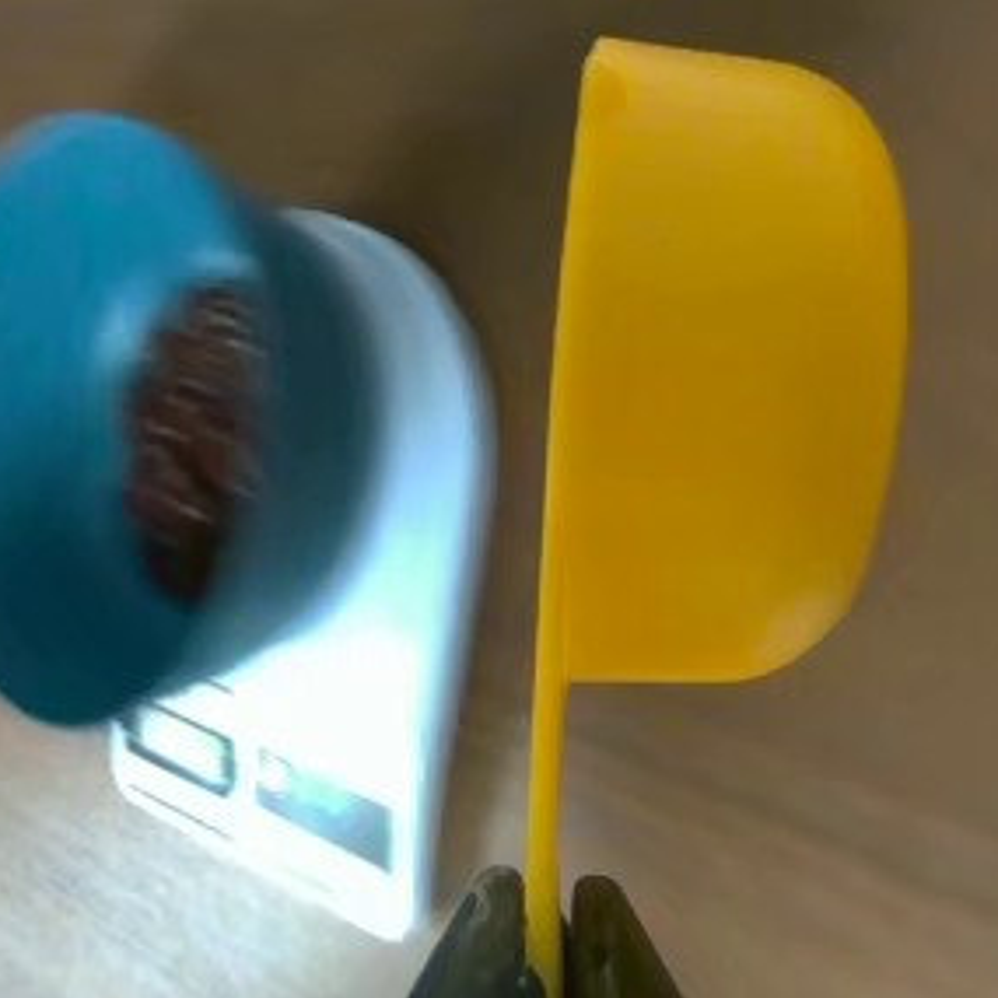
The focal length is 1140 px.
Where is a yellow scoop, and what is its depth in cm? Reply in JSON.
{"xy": [730, 316], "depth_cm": 10.1}
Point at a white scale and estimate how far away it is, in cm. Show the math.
Location: (285, 758)
Endpoints: (254, 865), (446, 290)
Apparent span = sqrt((446 - 254)^2 + (865 - 290)^2) = 606 px
True span: about 20.8 cm
Depth = focal length * true span / apparent span = 1140 * 20.8 / 606 = 39.1 cm
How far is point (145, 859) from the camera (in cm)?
45.4
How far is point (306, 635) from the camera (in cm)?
35.7
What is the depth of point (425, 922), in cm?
37.1
